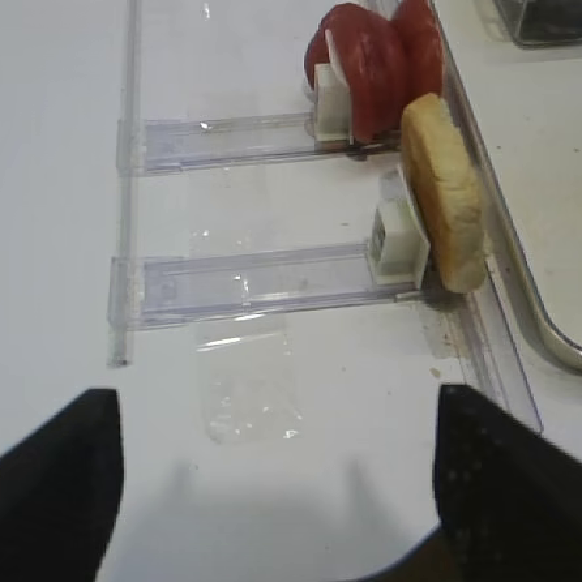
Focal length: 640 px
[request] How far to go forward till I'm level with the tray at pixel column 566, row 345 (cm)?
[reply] approx. 14.8 cm
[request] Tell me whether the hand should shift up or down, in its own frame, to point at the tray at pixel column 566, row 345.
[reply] down
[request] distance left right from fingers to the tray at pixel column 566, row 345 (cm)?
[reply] 12.8 cm to the right
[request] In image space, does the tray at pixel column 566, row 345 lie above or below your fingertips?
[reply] above
